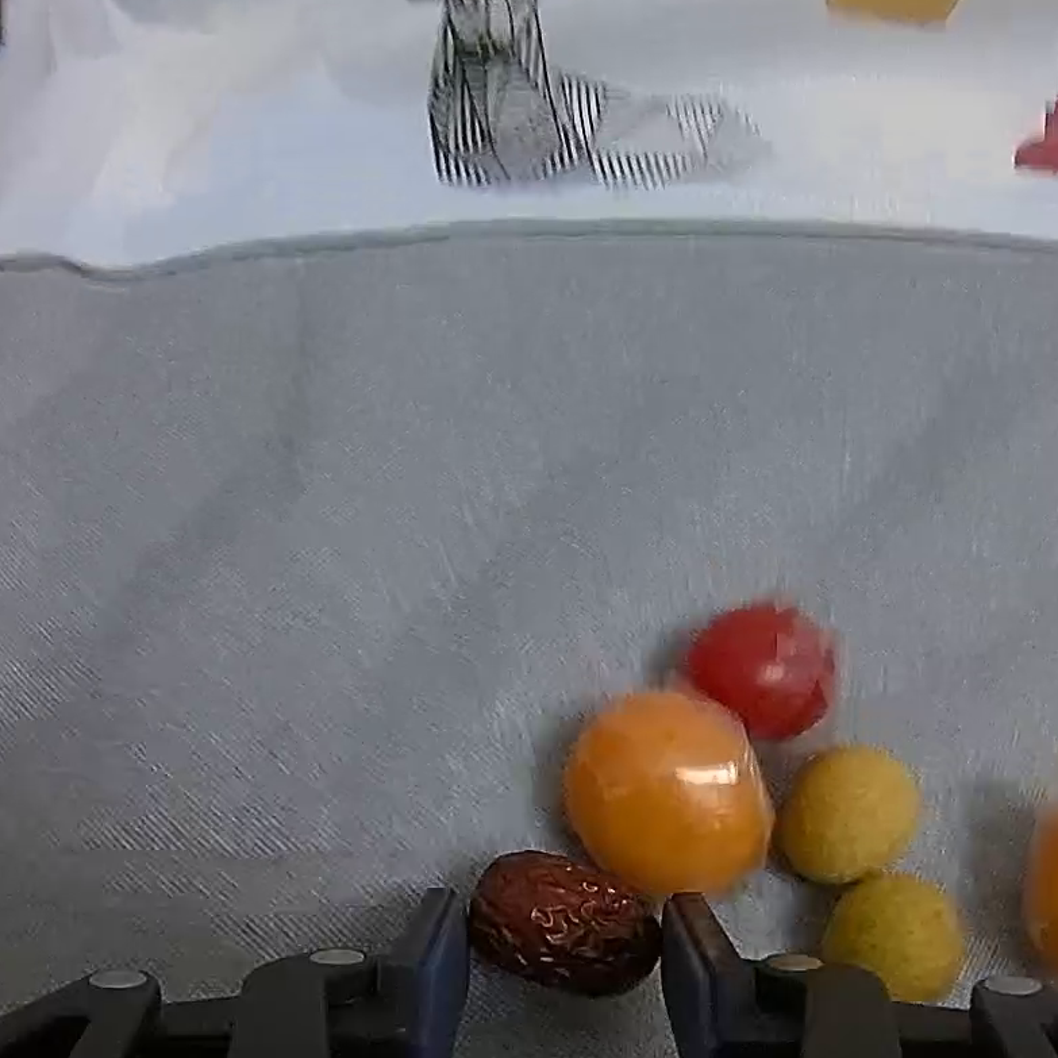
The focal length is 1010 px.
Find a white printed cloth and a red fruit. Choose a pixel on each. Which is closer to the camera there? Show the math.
White printed cloth: pixel (735, 41), depth ≈ 33.1 cm
Red fruit: pixel (761, 670), depth ≈ 19.9 cm
Comparison: 19.9 < 33.1
Closer: red fruit
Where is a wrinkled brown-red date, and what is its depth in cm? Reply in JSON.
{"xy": [560, 923], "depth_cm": 15.0}
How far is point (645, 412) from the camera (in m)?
0.261
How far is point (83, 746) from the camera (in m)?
0.197
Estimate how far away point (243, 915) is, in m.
0.181
